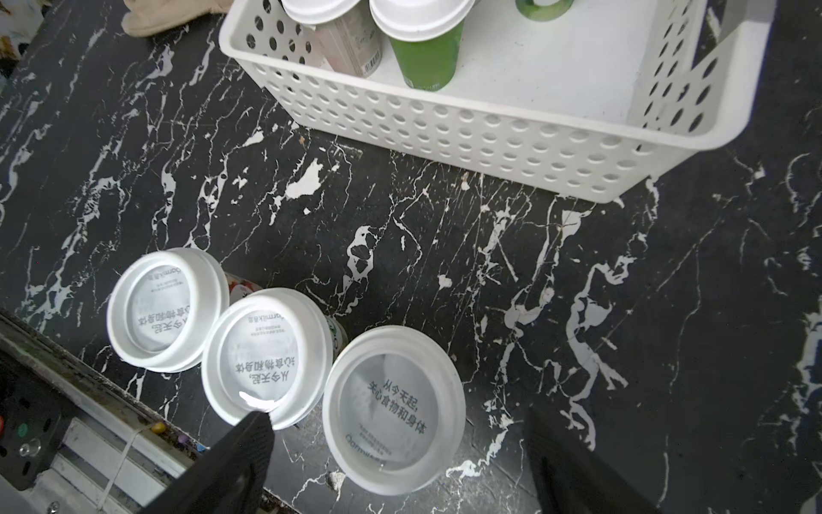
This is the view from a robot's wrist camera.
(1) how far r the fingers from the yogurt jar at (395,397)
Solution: 2.1 in
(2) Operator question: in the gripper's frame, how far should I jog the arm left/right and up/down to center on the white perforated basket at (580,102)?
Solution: right 5.4 in, then up 3.6 in
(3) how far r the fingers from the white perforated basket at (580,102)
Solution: 9.8 in
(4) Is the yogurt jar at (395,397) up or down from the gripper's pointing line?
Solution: down
